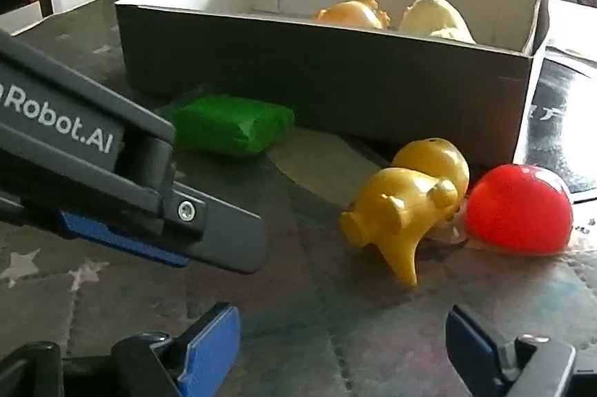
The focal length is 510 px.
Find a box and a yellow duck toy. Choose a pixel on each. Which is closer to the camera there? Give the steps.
Box: at (229, 24), depth ≈ 29.2 cm
Yellow duck toy: at (413, 195), depth ≈ 20.7 cm
Comparison: 20.7 < 29.2
Closer: yellow duck toy
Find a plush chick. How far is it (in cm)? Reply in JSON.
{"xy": [432, 15], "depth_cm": 31.4}
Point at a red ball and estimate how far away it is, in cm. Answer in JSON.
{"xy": [520, 207], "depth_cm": 22.8}
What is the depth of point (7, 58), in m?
0.070
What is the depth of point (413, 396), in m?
0.174
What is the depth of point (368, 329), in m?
0.200
